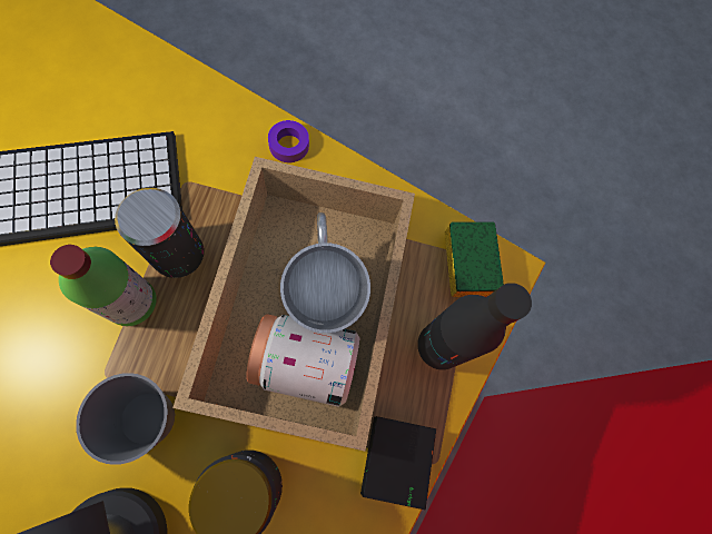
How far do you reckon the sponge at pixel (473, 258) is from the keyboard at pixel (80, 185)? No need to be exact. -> 51cm
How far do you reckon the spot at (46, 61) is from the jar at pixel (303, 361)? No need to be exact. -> 58cm
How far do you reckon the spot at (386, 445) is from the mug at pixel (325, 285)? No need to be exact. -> 20cm
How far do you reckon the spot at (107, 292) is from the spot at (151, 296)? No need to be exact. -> 10cm
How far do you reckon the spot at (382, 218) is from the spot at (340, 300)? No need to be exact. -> 13cm
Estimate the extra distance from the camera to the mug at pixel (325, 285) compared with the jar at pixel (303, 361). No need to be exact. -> 8cm
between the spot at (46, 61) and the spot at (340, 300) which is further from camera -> The spot at (46, 61)
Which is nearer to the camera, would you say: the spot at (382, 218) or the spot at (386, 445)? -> The spot at (386, 445)
